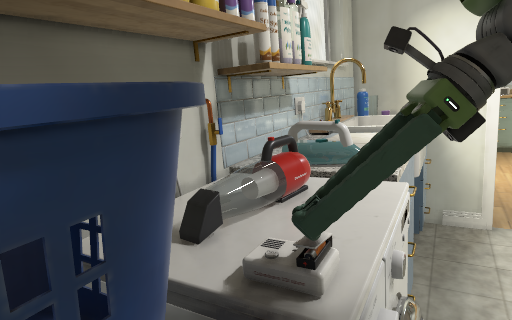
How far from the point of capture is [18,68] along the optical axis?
0.599m

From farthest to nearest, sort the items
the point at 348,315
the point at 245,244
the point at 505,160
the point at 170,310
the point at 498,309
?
the point at 505,160, the point at 498,309, the point at 245,244, the point at 170,310, the point at 348,315

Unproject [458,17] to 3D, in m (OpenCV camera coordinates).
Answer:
(1.368, -0.963, 2.229)

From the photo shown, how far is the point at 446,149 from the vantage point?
243.0 cm

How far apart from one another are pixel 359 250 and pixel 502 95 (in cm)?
529.2

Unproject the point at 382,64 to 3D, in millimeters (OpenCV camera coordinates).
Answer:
(968, -731, 2524)

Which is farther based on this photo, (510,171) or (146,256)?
(510,171)

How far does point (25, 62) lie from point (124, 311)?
580 millimetres

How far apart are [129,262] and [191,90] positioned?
0.415 ft

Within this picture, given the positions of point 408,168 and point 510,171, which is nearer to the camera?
point 408,168

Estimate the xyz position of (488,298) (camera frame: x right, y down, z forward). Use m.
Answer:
(1.173, 0.699, 1.665)

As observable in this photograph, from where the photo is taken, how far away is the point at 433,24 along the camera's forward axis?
7.571 feet

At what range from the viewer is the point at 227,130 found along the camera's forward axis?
116.2 cm

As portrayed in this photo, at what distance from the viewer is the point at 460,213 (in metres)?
2.470

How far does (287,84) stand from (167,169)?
1.395m

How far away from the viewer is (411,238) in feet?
5.073

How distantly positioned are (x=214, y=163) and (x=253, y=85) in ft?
1.356

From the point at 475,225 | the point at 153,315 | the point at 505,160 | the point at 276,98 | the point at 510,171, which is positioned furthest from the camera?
the point at 505,160

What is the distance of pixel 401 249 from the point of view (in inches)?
28.91

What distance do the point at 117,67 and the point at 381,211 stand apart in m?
0.675

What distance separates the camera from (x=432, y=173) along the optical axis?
8.238ft

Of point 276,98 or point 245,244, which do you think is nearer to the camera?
point 245,244

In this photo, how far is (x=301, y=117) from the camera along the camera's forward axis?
68.43 inches
